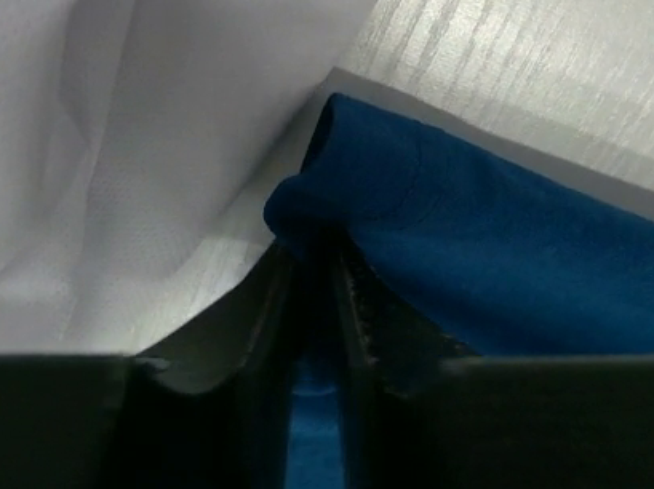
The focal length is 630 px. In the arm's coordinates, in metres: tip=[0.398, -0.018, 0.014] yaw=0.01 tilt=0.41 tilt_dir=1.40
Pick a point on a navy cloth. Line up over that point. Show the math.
Navy cloth: at (526, 267)
Where the gripper would land: (311, 245)
Offset right in the picture ≈ 0.052 m
Offset up in the picture ≈ -0.006 m
Picture right, in the arm's axes = (cos(yaw), sin(yaw)) = (cos(0.01), sin(0.01)) = (1.000, 0.010)
Picture up, in the arm's axes = (-sin(yaw), cos(yaw)) = (-0.010, 1.000)
Move = offset right * picture right + offset up * picture up = 0.052 * (1.000, 0.010) + (-0.006) * (-0.010, 1.000) = (0.052, -0.005) m
New position = tip + move = (0.398, -0.018) + (0.052, -0.005) = (0.450, -0.023) m
Distance to move = sqrt(0.052^2 + (-0.005)^2) = 0.052 m
Lined up to begin with (within 0.02 m)? 0.052 >= 0.02, so no
